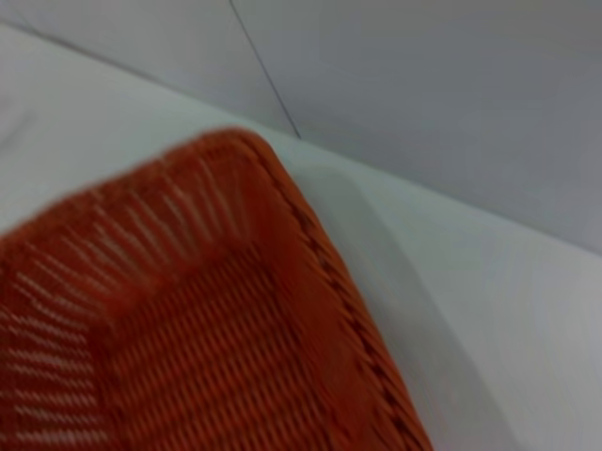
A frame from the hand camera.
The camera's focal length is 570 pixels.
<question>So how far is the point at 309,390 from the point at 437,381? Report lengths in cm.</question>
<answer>about 8.1 centimetres</answer>
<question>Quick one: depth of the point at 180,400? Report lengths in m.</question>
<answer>about 0.394 metres</answer>
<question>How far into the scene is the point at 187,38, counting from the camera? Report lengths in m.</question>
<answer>about 0.424 metres</answer>
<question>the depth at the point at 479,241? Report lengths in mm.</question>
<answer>about 385 millimetres</answer>
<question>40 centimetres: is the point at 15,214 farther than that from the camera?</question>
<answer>yes</answer>
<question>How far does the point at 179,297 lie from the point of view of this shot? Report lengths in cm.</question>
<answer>about 43.7 centimetres</answer>
